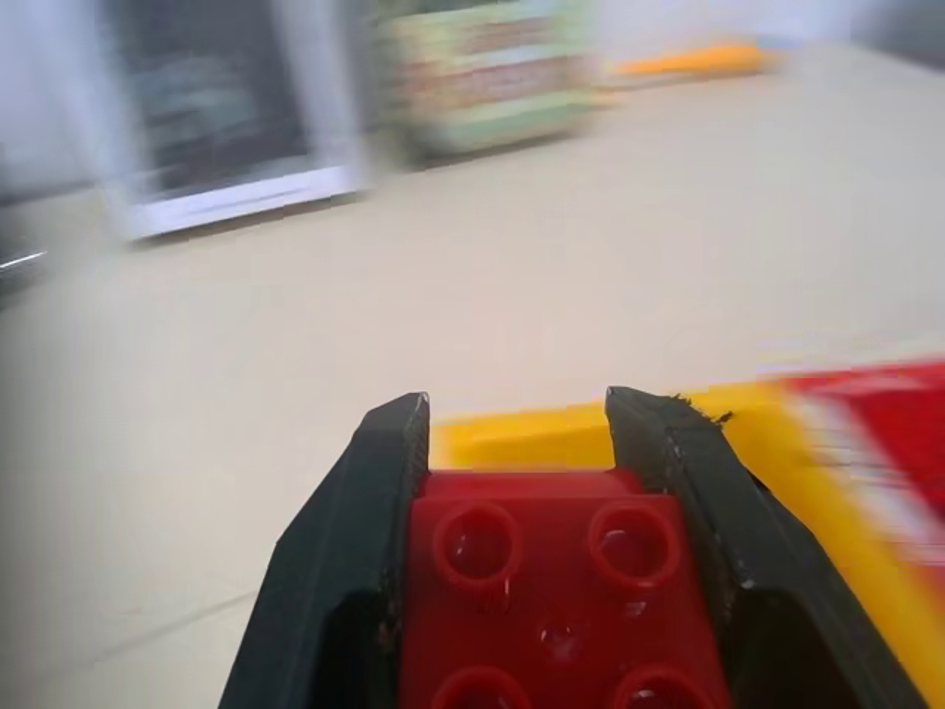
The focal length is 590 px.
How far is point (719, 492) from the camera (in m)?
0.068
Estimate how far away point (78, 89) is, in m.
0.386
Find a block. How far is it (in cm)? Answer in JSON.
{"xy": [550, 591], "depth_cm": 6.4}
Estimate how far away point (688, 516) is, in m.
0.068
